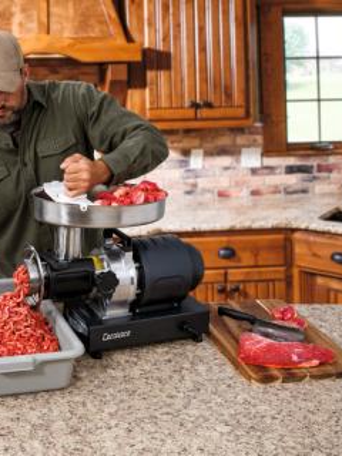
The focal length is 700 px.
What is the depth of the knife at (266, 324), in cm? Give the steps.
Opposite edges: (217, 311), (305, 338)
True size parallel to the image plane ~ 22.0 cm
Size in pixels = sqrt((305 - 217)**2 + (338 - 311)**2) = 92 px
Depth = focal length * true size / size in pixels = 700 * 22.0 / 92 = 167.4 cm
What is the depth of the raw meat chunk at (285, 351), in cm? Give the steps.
Opposite edges: (238, 343), (333, 361)
True size parallel to the image plane ~ 21.5 cm
Size in pixels = sqrt((333 - 238)**2 + (361 - 343)**2) = 97 px
Depth = focal length * true size / size in pixels = 700 * 21.5 / 97 = 155.2 cm
